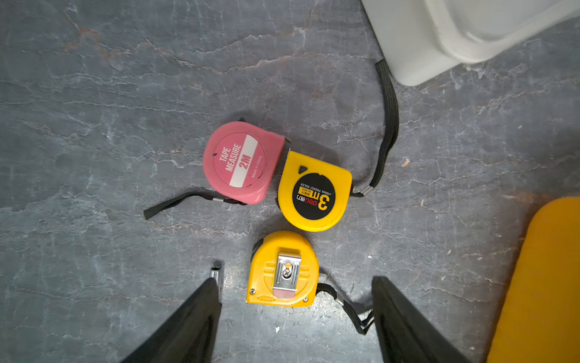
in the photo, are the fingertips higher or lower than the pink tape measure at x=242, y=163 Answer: lower
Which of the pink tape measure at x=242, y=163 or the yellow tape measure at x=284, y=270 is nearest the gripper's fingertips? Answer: the yellow tape measure
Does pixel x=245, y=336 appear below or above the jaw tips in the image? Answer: below
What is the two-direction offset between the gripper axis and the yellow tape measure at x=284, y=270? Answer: left: 0.3 inches, then down: 2.0 inches
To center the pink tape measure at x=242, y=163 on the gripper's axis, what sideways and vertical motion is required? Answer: left: 1.6 inches, then up: 0.9 inches
